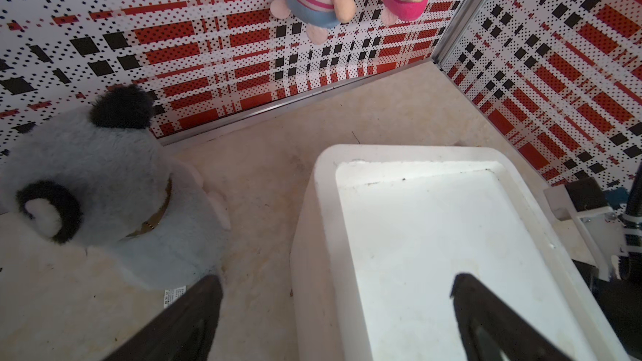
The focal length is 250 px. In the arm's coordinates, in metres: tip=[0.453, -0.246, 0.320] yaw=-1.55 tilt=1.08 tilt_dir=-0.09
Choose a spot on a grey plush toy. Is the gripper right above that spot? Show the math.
Grey plush toy: pixel (93, 184)
Going straight down, the gripper lands at: (291, 317)
Error right in the image ≈ -0.172 m
Error up in the image ≈ 0.074 m
Image right, in the arm's axes = (cos(yaw), sin(yaw)) = (cos(-1.55), sin(-1.55)) = (0.021, -1.000)
Image up, in the arm's axes = (-sin(yaw), cos(yaw)) = (1.000, 0.021)
Move = error right · image right + error up · image up = -0.172 · (0.021, -1.000) + 0.074 · (1.000, 0.021) = (0.070, 0.174) m
Target = tip + move = (0.453, -0.246) + (0.070, 0.174) = (0.523, -0.072) m
Distance to move = √(0.070² + 0.174²) = 0.188 m
Lined up (within 0.02 m)? 0.188 ≥ 0.02, so no
